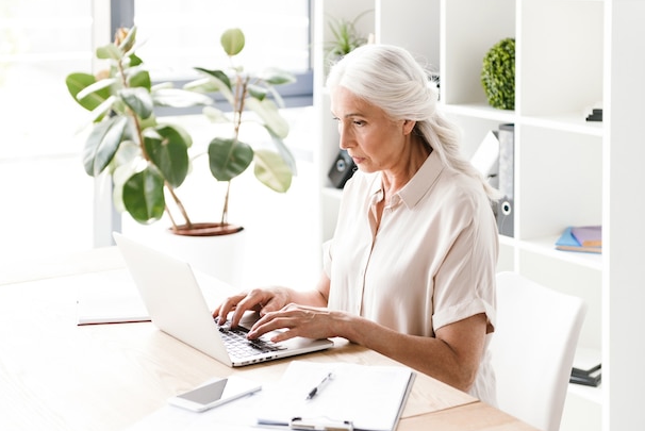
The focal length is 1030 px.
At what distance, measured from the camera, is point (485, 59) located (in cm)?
335

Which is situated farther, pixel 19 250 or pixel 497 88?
pixel 19 250

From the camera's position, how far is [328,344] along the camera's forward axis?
2053 millimetres

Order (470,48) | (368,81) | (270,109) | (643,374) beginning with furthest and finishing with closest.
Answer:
(270,109), (470,48), (643,374), (368,81)

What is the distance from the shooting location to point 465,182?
7.42 ft

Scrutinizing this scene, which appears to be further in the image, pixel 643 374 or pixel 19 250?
pixel 19 250

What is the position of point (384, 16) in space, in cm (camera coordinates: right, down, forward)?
(22, -71, 367)

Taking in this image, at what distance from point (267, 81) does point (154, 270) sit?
212cm

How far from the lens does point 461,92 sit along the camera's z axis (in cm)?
348

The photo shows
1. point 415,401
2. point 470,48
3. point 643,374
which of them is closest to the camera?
point 415,401

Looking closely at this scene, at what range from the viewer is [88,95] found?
3.91 m

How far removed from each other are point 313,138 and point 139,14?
103 cm

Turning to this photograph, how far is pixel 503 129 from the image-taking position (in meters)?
3.22

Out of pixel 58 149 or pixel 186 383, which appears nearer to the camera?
pixel 186 383

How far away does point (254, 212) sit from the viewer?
202 inches

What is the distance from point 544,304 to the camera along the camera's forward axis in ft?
7.36

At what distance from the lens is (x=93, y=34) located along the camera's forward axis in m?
4.42

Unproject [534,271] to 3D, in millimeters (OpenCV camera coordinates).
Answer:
(674, 179, 3262)

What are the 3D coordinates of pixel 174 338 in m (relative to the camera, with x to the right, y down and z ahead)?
(-0.31, 0.26, 2.15)

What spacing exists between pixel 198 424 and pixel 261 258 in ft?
11.3

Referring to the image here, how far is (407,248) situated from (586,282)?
45.0 inches

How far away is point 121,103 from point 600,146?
1784 mm

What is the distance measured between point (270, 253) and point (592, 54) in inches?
92.9
